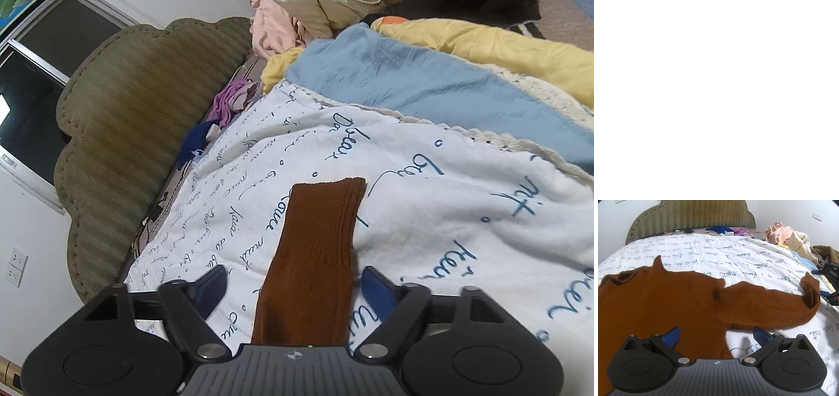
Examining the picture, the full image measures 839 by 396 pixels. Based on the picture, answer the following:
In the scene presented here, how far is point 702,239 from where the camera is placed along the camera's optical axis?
1.503ft

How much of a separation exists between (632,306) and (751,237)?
1.036 m

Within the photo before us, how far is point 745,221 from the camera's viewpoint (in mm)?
1517

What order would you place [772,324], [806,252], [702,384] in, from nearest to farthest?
1. [702,384]
2. [772,324]
3. [806,252]

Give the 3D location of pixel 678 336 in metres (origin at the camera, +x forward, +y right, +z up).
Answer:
(0.127, -0.047, -0.044)

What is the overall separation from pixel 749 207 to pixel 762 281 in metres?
1.919

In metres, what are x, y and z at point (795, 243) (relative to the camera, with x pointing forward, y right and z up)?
(0.576, 0.537, 0.391)

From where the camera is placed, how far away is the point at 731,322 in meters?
0.162

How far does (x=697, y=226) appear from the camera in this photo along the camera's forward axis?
1.107m

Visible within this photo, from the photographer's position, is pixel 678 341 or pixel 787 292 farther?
pixel 787 292

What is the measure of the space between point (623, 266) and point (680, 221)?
988mm

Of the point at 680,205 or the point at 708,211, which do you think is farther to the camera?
the point at 708,211

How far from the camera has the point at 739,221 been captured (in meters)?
1.442

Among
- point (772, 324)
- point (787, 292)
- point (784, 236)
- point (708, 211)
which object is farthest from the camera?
point (708, 211)

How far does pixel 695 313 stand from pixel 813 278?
38.7 cm

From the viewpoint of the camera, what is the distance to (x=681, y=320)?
6.47 inches

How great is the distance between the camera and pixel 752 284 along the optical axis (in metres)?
0.237

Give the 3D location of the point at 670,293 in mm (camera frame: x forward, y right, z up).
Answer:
(203, -88, 12)

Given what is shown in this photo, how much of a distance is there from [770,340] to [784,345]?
0.015m

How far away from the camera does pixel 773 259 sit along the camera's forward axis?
1.242ft

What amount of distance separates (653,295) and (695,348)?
0.129 metres

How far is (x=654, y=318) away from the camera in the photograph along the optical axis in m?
0.159

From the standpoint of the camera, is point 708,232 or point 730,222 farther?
point 730,222
